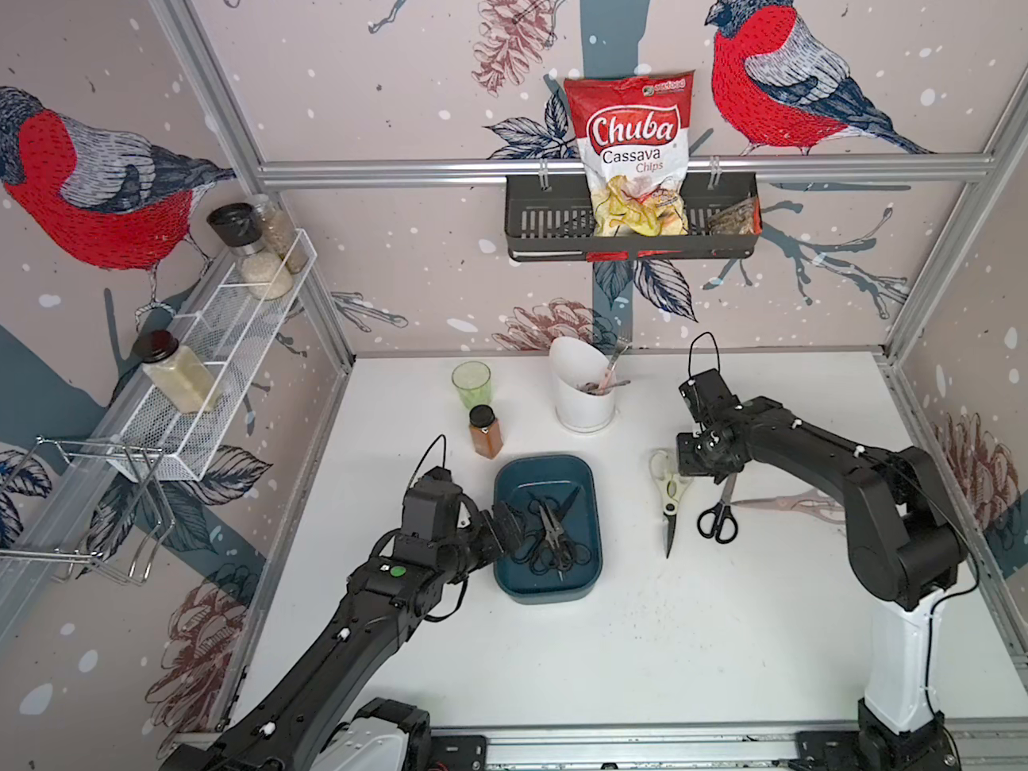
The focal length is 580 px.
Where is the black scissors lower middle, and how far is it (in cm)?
(533, 549), 93.8 cm
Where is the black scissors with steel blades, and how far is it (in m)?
(720, 521), 0.969 m
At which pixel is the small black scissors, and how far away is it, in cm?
(564, 552), 92.4 cm
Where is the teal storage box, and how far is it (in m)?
(559, 556), 0.923 m
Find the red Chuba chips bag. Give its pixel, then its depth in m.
(637, 160), 0.841 m
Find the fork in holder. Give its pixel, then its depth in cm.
(608, 383), 105.4 cm
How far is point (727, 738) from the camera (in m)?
0.780
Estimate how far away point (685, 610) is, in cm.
88.4
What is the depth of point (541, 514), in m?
0.962
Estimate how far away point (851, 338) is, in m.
1.249
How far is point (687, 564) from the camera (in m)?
0.925
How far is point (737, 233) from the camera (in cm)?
88.7
